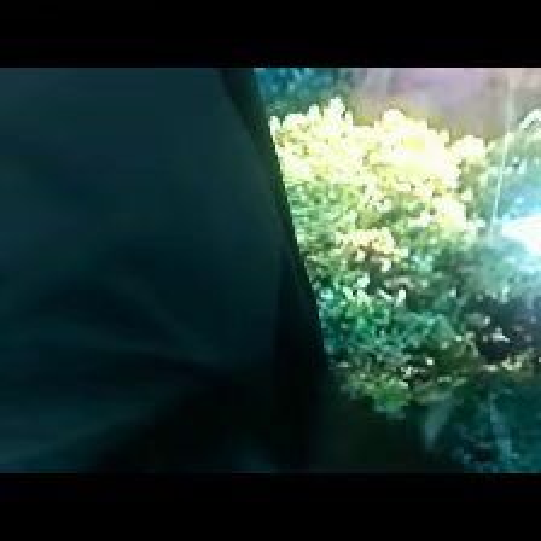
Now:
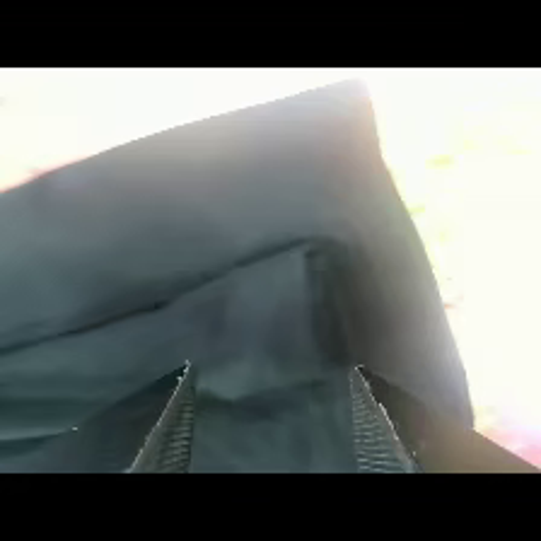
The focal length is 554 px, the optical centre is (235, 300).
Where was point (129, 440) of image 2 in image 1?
on the gripper
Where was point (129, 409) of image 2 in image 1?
on the gripper
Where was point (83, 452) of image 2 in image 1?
on the gripper
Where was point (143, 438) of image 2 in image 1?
on the gripper
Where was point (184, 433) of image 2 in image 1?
on the gripper
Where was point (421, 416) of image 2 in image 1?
on the gripper
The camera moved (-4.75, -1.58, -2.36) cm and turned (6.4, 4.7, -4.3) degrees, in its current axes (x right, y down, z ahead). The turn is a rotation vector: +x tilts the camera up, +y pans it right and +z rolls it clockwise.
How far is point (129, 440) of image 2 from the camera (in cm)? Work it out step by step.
In image 1: it moves with the camera, so can't triangulate
Depth by eye ≈ 11.4 cm
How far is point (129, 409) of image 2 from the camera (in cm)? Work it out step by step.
In image 1: it moves with the camera, so can't triangulate
Depth by eye ≈ 12.8 cm
